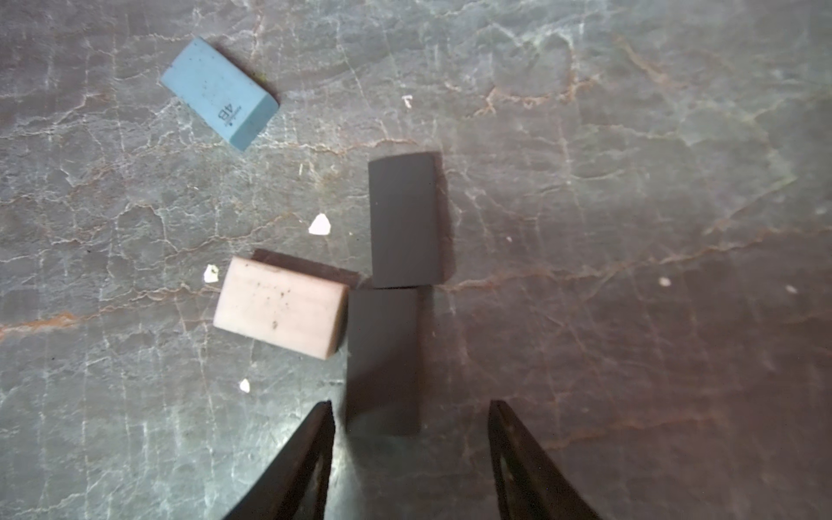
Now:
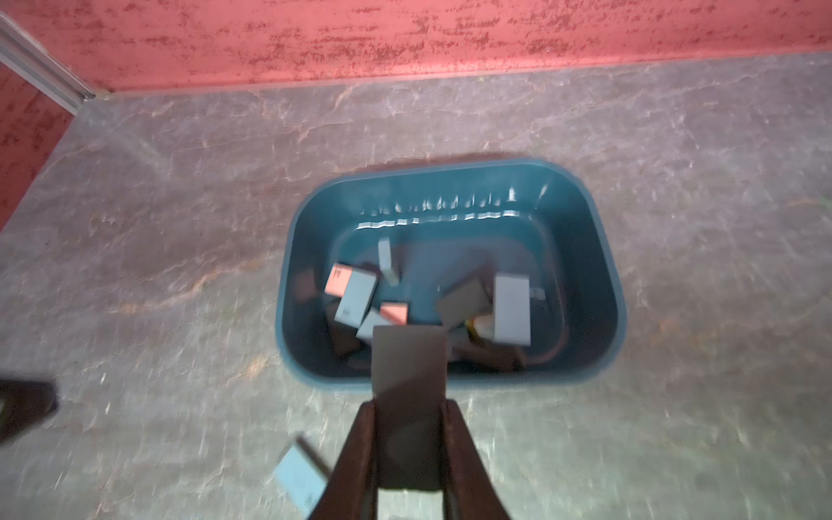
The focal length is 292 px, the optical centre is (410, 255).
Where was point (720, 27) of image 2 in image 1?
out of view
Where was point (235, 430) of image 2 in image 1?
[105, 46]
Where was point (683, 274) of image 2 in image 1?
out of view
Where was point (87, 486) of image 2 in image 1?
out of view
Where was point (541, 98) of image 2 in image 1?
out of view
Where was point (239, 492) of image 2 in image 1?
[115, 129]
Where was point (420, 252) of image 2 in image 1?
out of view
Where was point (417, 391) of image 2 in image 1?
moved
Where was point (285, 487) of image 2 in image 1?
[185, 97]
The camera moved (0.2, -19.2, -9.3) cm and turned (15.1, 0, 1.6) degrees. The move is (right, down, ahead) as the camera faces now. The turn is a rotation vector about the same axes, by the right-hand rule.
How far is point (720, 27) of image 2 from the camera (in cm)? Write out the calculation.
Same point in image 1: out of view, so can't triangulate
Estimated depth ≈ 33.7 cm
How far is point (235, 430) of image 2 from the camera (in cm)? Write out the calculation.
Same point in image 1: (105, 46)
Lens distortion: small, but non-square pixels can throw off triangulation
Estimated depth ≈ 25.3 cm
